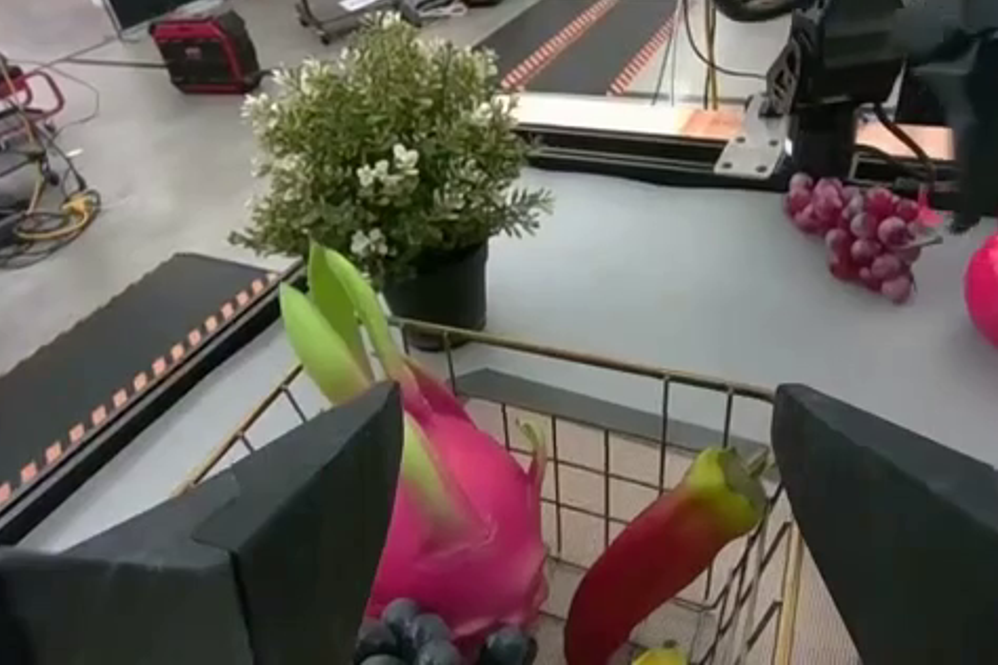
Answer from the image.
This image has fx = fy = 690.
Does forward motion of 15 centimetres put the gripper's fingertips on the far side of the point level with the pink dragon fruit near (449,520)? Yes.
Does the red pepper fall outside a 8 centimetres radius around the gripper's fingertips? Yes.
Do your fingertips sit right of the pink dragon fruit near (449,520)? Yes.
